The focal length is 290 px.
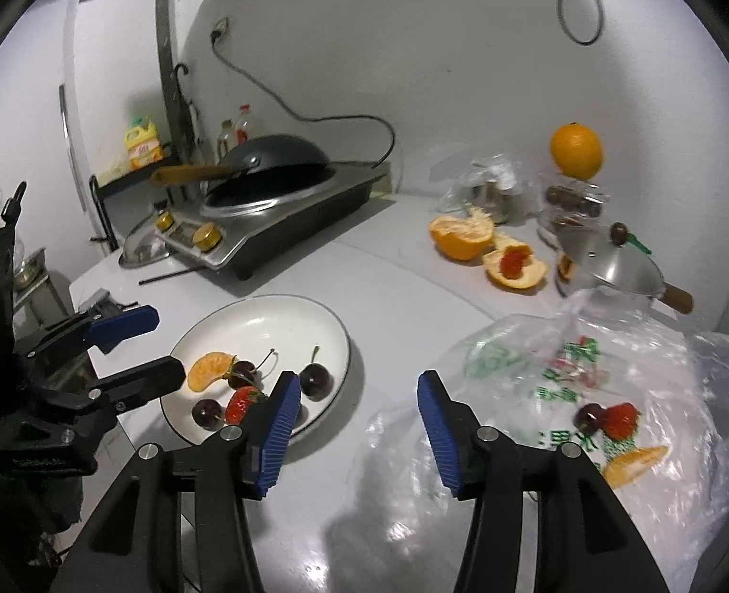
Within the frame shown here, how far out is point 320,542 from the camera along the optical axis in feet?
0.463

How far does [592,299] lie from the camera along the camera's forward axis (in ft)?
0.648

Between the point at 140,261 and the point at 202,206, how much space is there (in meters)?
0.245

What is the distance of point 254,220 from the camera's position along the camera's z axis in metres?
0.382

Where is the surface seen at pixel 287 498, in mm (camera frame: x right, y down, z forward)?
(-54, 144, 168)

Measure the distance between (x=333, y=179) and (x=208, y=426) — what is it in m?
0.436

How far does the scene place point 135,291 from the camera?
1.392 ft

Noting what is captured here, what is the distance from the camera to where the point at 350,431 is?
214 mm

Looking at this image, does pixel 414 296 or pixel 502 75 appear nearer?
pixel 414 296

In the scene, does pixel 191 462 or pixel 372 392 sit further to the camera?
pixel 372 392

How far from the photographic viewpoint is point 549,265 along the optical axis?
1.251 feet

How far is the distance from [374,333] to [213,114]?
1.035 metres

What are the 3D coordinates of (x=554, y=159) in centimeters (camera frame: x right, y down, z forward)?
(30.5, -22.0, 36.1)

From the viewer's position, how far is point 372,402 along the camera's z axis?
236 mm

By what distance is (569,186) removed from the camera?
1.192ft

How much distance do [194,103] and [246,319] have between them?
1085mm

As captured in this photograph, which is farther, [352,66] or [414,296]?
[352,66]
